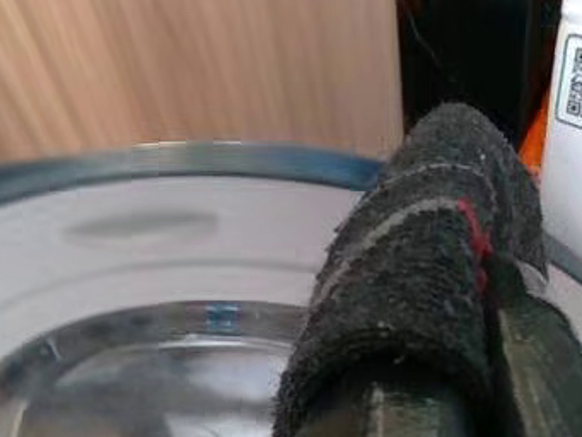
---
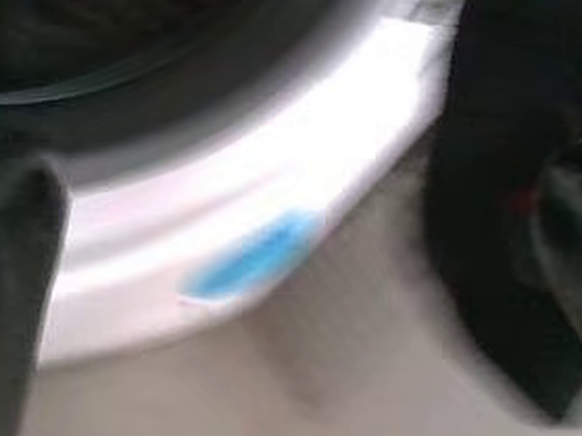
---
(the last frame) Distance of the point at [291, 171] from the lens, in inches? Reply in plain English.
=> Estimated at 22.9 inches.
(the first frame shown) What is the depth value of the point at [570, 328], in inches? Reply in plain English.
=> Depth: 2.7 inches.
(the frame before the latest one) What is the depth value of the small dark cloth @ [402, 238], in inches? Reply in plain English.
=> Roughly 2.7 inches.
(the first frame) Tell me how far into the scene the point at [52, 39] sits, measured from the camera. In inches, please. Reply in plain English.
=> Estimated at 29.9 inches.
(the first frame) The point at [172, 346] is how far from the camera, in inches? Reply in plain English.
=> Estimated at 12.1 inches.
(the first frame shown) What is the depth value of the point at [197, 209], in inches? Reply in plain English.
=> Looks like 10.5 inches.
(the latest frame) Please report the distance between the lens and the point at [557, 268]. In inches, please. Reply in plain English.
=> It's roughly 3.9 inches from the lens.
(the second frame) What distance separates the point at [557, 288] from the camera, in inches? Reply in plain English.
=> Looks like 3.9 inches.
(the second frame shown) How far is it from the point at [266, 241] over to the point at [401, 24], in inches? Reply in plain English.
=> They're about 8.3 inches apart.
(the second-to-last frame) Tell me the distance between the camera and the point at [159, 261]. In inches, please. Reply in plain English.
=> It's 11.3 inches away.
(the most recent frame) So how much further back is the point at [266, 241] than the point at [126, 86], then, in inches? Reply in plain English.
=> Around 4.8 inches, I think.
